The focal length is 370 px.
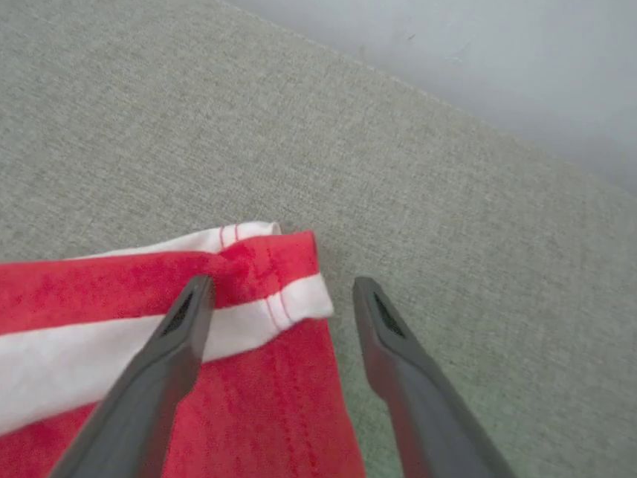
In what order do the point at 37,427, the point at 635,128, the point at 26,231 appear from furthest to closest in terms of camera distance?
the point at 635,128
the point at 26,231
the point at 37,427

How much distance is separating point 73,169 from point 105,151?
14 mm

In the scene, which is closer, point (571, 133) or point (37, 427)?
point (37, 427)

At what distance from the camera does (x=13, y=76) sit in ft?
0.47

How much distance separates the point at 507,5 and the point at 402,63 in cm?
7.2

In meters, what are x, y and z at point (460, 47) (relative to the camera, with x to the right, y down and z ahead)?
(0.085, -0.116, 0.229)

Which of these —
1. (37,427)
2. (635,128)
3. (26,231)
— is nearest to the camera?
(37,427)

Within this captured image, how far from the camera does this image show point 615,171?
26.8 centimetres

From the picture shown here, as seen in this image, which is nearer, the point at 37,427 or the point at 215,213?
the point at 37,427

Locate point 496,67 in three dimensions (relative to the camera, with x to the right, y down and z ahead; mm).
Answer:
(107, -104, 231)

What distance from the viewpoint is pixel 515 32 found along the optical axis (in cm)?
20.8

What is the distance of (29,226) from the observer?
4.85 inches

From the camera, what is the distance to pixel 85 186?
0.13 meters

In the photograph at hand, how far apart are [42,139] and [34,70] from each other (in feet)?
0.12

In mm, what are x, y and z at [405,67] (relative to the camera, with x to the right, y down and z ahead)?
(59, -117, 256)

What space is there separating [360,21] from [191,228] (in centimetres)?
18.5

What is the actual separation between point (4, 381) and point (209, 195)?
0.09m

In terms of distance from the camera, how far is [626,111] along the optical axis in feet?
0.74

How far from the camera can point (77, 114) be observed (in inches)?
5.60

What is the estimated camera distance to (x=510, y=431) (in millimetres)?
122

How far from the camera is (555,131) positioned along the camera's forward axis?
258 mm

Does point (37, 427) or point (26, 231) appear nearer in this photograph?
point (37, 427)

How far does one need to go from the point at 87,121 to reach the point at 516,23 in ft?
0.72
